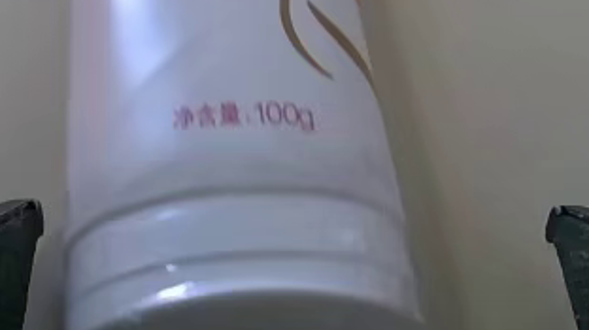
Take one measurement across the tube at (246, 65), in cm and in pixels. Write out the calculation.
True span: about 4.2 cm
Endpoints: (70, 65), (370, 65)
Apparent span = 370 - 70 = 300 px
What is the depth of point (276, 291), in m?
0.08
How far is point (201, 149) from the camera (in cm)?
8.8
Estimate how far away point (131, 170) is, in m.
0.09
